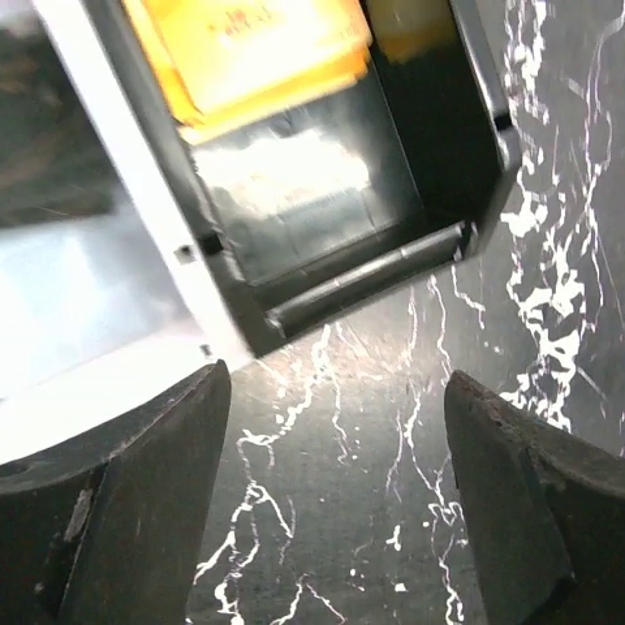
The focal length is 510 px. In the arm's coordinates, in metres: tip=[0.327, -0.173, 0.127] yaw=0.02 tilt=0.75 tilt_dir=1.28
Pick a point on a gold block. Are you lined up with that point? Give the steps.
Gold block: at (248, 54)
Spot straight below the gripper: (293, 335)
Error right in the picture: about -0.013 m
Error up in the picture: about 0.118 m
Picture right, in the arm's axes = (cos(yaw), sin(yaw)) = (cos(0.02), sin(0.02)) = (1.000, 0.020)
Picture up, in the arm's axes = (-sin(yaw), cos(yaw)) = (-0.020, 1.000)
Move = error right * picture right + error up * picture up = -0.013 * (1.000, 0.020) + 0.118 * (-0.020, 1.000) = (-0.015, 0.118) m
Goal = tip + move = (0.327, -0.173) + (-0.015, 0.118) = (0.312, -0.055) m
Length of the move = sqrt((-0.015)^2 + 0.118^2) = 0.119 m
Lined up (within 0.02 m)? 0.119 >= 0.02, so no
